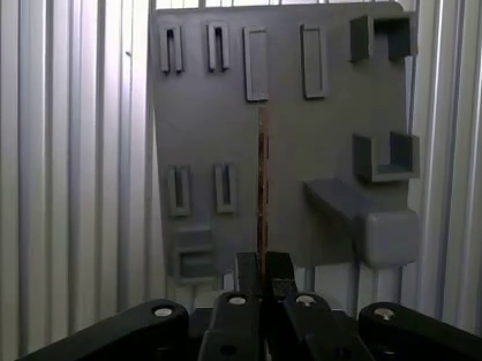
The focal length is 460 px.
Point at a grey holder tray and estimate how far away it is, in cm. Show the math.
Pixel: (323, 65)
Endpoints: (158, 147), (413, 137)
Span in pixels = sqrt((413 - 158)^2 + (147 - 137)^2) = 255 px
Actual span: about 19.8 cm
Distance = focal length * actual span / span in pixels = 460 * 19.8 / 255 = 35.7 cm
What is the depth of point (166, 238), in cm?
36.9
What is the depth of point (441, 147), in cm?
39.0
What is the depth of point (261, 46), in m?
0.355
